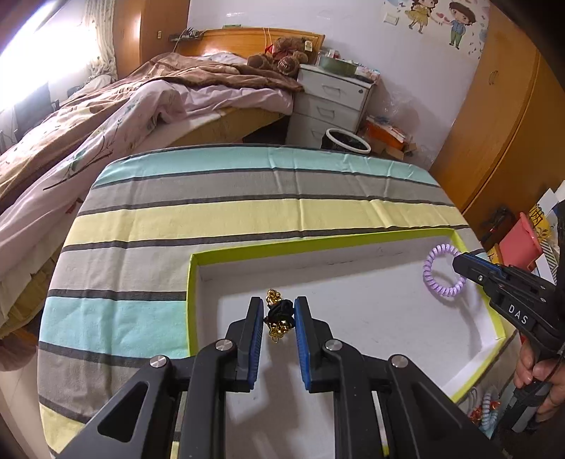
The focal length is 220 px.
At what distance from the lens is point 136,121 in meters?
0.40

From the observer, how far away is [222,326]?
0.14 meters

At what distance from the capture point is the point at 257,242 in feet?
0.61

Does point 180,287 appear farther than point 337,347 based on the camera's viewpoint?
Yes

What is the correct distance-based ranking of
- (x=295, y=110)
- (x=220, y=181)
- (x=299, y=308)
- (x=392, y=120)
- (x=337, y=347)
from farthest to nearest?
(x=392, y=120)
(x=295, y=110)
(x=220, y=181)
(x=299, y=308)
(x=337, y=347)

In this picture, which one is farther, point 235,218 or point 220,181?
point 220,181

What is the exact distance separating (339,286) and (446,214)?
0.26 meters

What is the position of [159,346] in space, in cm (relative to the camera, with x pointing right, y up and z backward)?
(-8.1, -6.7, -11.9)

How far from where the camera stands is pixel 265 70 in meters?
0.90

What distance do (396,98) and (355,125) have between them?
1.665 feet

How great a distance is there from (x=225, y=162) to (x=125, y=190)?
0.426ft

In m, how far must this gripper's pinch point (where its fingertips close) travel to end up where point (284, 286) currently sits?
0.03

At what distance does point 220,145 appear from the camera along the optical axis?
269 millimetres

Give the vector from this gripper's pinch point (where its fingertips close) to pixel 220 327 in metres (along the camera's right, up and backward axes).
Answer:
(-0.040, -0.020, -0.005)

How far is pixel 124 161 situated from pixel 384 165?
405mm

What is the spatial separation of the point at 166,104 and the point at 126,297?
0.63m

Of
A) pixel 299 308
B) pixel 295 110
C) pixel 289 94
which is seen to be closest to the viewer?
pixel 299 308

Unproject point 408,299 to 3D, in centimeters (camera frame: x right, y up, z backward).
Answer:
(11.7, -4.8, -17.0)

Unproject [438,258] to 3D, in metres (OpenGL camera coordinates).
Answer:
(0.189, -0.014, -0.208)

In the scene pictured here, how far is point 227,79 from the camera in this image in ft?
2.47

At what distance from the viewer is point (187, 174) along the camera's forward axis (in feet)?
0.75

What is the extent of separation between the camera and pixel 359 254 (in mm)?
179

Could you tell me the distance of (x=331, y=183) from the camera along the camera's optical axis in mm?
258

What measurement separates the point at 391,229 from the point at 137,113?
0.61 m

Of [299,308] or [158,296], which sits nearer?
[299,308]

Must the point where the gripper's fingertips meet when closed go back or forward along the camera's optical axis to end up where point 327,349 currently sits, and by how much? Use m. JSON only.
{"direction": "back", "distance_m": 0.057}

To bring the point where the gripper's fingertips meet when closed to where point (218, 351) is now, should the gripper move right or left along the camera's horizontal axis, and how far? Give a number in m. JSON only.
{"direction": "left", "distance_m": 0.023}
